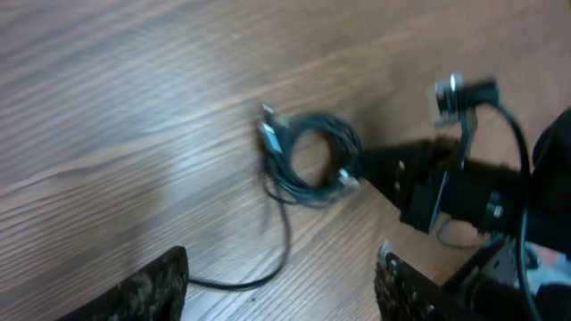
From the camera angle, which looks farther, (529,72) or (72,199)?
(529,72)

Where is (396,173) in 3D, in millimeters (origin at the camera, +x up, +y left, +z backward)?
(-12, -107, -280)

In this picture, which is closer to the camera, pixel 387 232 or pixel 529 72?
pixel 387 232

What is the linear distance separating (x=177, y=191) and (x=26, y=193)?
112mm

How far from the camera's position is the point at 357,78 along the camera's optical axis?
36.4cm

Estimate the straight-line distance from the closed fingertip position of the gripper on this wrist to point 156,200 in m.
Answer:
0.207

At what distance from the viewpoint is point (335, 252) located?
0.348 m

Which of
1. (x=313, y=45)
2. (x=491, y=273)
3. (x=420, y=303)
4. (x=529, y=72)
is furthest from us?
(x=529, y=72)

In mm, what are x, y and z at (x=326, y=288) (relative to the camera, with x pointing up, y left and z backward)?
(-151, -48, -342)

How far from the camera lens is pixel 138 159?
25.9 centimetres

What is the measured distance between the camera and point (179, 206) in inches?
10.76

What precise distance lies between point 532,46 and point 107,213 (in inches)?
28.64

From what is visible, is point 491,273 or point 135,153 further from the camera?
point 491,273

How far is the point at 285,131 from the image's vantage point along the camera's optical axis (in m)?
0.318

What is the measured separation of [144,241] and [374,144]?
0.283 m

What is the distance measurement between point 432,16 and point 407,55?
0.085 metres

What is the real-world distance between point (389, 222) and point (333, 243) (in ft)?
0.298

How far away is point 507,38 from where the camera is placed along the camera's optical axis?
0.503 metres

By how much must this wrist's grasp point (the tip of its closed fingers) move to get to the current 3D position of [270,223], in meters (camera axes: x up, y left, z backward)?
(-0.033, 0.016, -0.217)

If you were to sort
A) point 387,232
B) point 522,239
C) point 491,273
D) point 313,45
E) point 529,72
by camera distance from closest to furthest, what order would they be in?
point 522,239
point 313,45
point 387,232
point 491,273
point 529,72

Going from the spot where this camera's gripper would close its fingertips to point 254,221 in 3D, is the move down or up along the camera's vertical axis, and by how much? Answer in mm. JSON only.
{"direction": "down", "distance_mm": 30}

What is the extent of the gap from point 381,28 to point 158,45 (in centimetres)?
27.9

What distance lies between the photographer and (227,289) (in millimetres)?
292

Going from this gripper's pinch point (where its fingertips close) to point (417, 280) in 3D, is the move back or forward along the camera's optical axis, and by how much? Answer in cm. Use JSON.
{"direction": "back", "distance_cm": 2.4}

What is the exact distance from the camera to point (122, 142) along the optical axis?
25.4cm

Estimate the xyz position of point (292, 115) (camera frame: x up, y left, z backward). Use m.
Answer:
(0.051, -0.006, -0.325)

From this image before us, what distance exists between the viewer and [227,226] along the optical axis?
29.3cm
